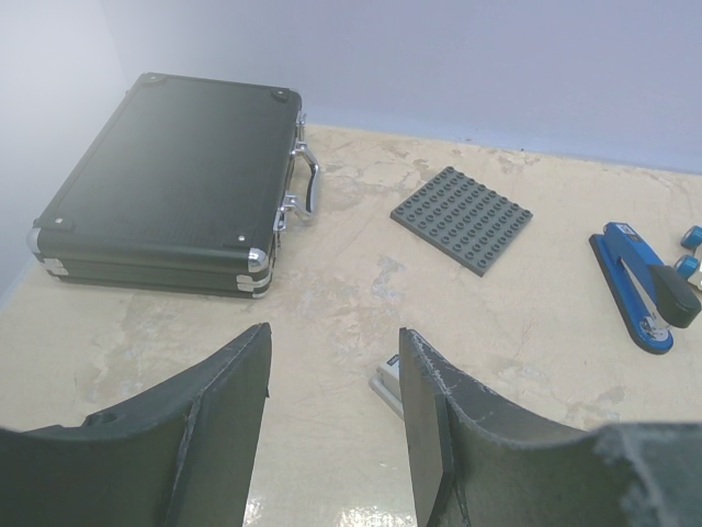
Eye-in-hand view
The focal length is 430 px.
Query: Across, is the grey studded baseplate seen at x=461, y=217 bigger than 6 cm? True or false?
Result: true
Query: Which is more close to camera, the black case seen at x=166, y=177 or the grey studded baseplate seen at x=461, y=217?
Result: black case
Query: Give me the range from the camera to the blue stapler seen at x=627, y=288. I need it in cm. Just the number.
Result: 45.6
